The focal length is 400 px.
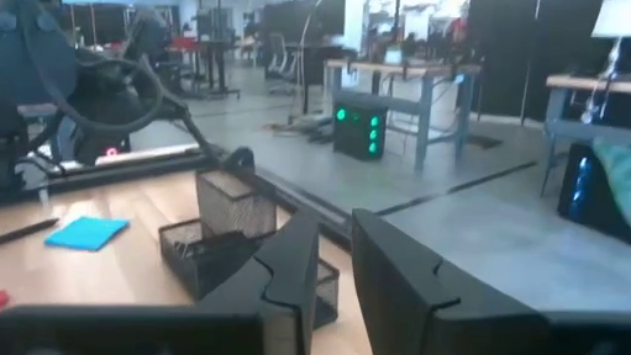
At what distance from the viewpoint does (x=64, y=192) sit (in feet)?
2.11

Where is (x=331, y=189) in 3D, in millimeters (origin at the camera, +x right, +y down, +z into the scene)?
(112, 83, 2924)

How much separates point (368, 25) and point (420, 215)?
244.0 cm

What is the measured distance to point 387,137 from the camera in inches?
150.59

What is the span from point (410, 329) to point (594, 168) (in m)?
2.97

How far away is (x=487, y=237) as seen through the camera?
2.33 m

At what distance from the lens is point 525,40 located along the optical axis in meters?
4.49

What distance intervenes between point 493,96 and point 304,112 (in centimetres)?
223.7

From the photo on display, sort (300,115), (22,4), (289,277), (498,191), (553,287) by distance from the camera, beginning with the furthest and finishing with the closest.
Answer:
(300,115) → (498,191) → (553,287) → (22,4) → (289,277)

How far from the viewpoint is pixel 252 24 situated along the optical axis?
4.43 metres

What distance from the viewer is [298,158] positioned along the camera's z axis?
3.59 m

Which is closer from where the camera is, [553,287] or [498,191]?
[553,287]

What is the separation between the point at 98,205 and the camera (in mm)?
607

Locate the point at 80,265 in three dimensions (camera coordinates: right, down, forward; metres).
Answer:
(-0.274, 0.103, 0.450)

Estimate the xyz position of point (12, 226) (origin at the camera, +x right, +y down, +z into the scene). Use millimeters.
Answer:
(-421, 68, 528)

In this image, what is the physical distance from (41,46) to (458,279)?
337mm

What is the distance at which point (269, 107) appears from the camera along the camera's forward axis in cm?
469.5

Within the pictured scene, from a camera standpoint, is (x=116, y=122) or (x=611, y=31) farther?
(x=611, y=31)

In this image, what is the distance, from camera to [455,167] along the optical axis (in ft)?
11.46

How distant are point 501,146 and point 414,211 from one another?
6.622 feet

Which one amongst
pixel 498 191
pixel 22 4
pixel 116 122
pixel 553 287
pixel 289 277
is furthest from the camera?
pixel 498 191

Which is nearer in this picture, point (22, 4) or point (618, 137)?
point (22, 4)

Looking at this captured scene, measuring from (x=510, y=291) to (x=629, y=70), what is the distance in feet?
6.19
